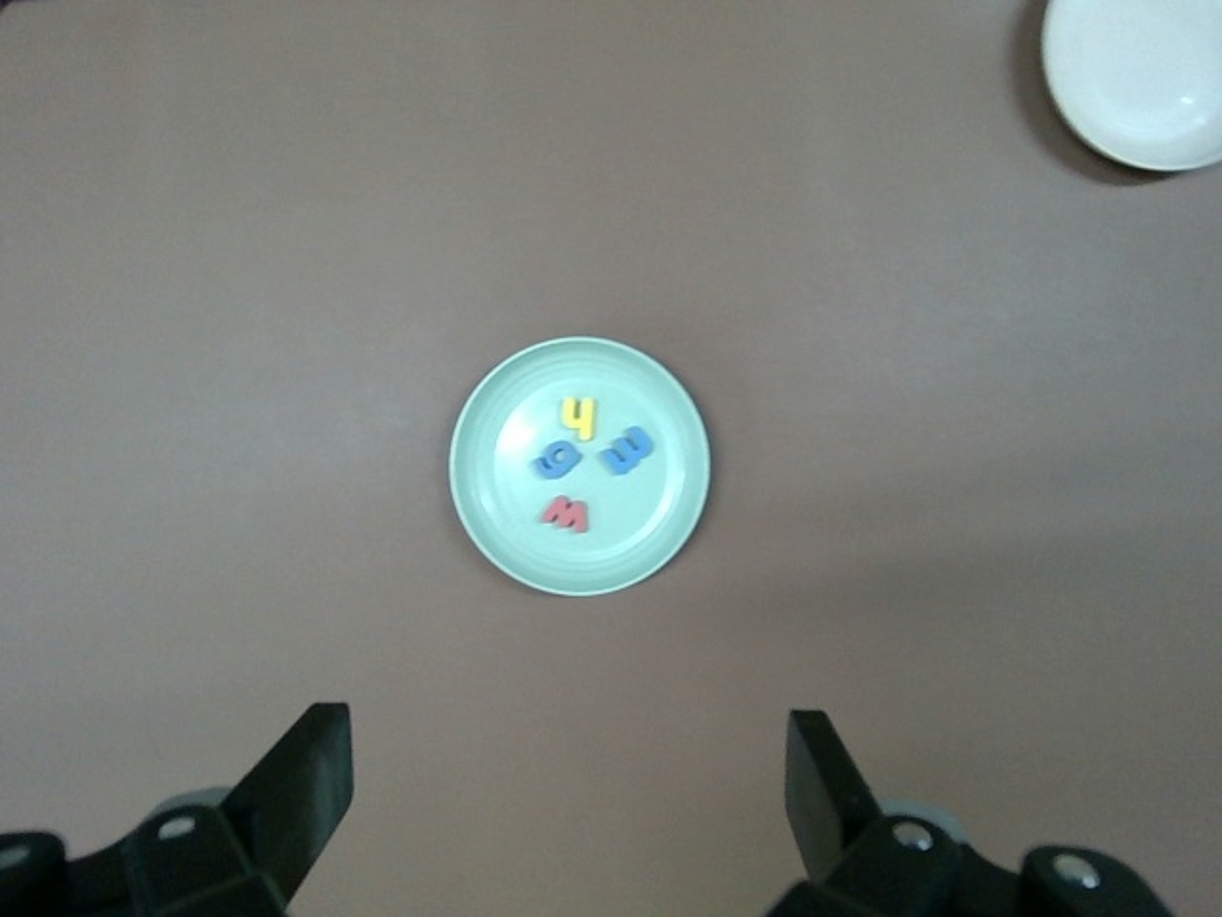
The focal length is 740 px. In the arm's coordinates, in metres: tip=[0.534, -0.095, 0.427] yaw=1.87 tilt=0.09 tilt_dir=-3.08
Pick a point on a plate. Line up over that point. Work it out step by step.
Plate: pixel (579, 449)
Where the gripper would land: (594, 543)
Gap right in the picture ≈ -0.011 m
Gap up in the picture ≈ 0.076 m
Picture right, in the arm's axes = (cos(yaw), sin(yaw)) = (cos(1.87), sin(1.87)) = (-0.295, 0.956)
Picture up, in the arm's axes = (-sin(yaw), cos(yaw)) = (-0.956, -0.295)
Move = gap right × picture right + gap up × picture up = -0.011 × (-0.295, 0.956) + 0.076 × (-0.956, -0.295) = (-0.069, -0.033) m
New position = tip + move = (0.534, -0.095) + (-0.069, -0.033) = (0.465, -0.128) m
Length of the move = √((-0.069)² + (-0.033)²) = 0.076 m
Lined up to begin with (within 0.02 m)? 0.076 ≥ 0.02, so no
